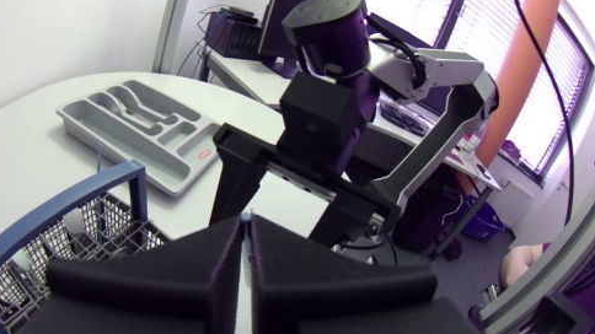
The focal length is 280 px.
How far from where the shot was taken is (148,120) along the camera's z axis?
626 mm

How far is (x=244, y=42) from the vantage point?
1332 mm

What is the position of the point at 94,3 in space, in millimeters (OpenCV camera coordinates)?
(-644, -539, 610)

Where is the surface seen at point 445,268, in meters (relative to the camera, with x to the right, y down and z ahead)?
(1.174, 0.785, 1.849)

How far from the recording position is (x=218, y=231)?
0.080m

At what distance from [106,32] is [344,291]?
1.114 m

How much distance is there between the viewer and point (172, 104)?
2.226ft

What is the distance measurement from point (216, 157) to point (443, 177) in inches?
61.63

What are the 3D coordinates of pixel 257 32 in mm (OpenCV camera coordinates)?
(-193, -711, 1342)

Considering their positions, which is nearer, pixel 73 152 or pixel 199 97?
pixel 73 152

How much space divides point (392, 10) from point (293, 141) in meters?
2.499

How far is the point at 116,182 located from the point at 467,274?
8.170 ft

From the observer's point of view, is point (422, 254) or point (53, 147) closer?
point (53, 147)

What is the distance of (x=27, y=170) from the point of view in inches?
13.59

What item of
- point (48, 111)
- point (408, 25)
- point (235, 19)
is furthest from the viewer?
point (408, 25)

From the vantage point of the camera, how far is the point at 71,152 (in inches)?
17.23

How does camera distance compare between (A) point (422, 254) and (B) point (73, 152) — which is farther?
(A) point (422, 254)

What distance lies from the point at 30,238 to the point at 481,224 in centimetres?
297.6

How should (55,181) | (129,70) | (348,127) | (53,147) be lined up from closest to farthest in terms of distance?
(348,127) < (55,181) < (53,147) < (129,70)

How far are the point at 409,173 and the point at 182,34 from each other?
132.7cm

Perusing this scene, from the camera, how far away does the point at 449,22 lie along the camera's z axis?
6.676 ft

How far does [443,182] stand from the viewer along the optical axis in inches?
63.82

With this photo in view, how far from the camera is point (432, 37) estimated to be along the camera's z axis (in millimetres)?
2201
